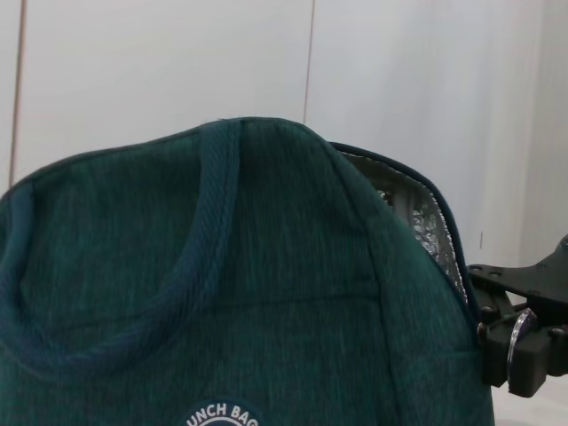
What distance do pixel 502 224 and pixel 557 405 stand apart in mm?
881

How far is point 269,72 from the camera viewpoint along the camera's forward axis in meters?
0.654

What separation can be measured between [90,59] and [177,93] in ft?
0.322

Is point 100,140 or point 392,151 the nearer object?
point 100,140

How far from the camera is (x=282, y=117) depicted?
682mm

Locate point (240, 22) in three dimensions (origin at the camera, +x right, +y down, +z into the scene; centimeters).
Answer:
(-4.2, -21.7, 60.9)

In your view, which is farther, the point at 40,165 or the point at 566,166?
the point at 566,166

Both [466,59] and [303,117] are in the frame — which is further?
[466,59]

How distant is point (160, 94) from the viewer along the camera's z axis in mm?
532

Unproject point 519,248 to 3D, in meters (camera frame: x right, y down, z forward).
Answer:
(0.688, 0.093, 1.556)

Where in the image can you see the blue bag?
(266, 267)

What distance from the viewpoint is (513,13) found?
1.326 metres

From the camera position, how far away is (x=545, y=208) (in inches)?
59.95

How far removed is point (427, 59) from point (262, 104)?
46.2 centimetres

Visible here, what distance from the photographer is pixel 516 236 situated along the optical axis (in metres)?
1.516

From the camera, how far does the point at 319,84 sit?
0.733 m

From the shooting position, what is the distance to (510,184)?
143.3 cm

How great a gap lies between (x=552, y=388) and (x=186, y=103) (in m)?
0.535
